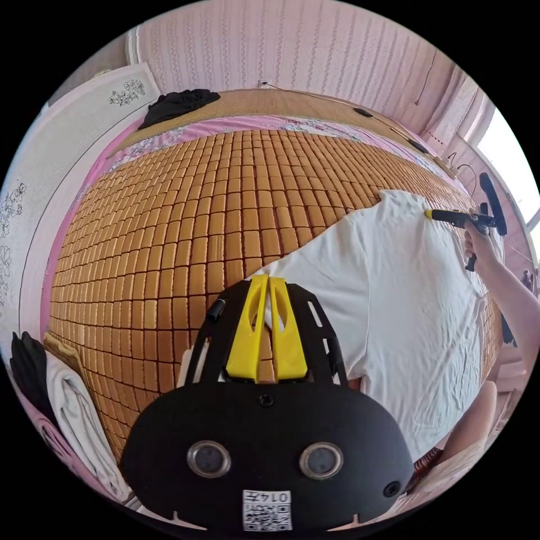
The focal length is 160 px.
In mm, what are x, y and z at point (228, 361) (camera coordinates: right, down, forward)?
(-19, 38, 61)

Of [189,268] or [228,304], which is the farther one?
[189,268]

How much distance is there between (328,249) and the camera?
0.678 ft

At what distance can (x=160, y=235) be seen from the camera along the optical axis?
20.9cm

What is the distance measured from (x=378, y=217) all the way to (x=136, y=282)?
0.419 m

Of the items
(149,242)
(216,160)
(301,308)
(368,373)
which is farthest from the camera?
(216,160)

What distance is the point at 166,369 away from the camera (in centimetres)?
14.9

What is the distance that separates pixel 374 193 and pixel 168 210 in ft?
1.356

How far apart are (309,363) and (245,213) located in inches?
8.61

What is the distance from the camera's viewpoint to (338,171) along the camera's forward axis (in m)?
0.291

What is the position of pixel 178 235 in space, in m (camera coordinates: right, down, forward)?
(-0.144, -0.060, 0.211)

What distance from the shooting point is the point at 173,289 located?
7.26 inches

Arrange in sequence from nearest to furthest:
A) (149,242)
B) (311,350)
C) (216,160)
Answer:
(311,350)
(149,242)
(216,160)

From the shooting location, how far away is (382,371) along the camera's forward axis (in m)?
0.157

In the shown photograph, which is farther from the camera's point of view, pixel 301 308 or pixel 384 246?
pixel 384 246

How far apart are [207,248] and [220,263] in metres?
0.031

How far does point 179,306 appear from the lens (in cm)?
17.8

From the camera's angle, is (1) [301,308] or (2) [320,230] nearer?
(1) [301,308]

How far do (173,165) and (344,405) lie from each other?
0.462m

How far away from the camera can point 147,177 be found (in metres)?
0.264

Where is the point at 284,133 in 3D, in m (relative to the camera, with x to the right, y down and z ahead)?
(0.035, -0.401, 0.343)

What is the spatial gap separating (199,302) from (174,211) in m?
0.166

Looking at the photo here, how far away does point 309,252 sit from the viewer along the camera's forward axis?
0.671ft
